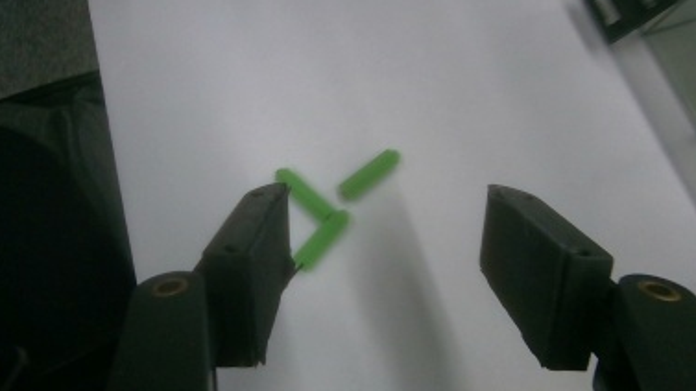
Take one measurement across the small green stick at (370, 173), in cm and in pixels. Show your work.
Real size ~ 2.6 cm
Edges: (341, 196), (397, 154)
Size in pixels = sqrt((397 - 341)**2 + (196 - 154)**2) = 70 px
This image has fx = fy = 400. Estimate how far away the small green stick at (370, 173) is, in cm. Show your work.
Distance from the camera = focal length * real size / size in pixels = 400 * 2.6 / 70 = 14.9 cm
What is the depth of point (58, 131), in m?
0.228
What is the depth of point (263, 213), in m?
0.083
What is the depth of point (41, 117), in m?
0.233
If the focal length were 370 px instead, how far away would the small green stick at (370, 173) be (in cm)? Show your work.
Distance from the camera = focal length * real size / size in pixels = 370 * 2.6 / 70 = 13.7 cm
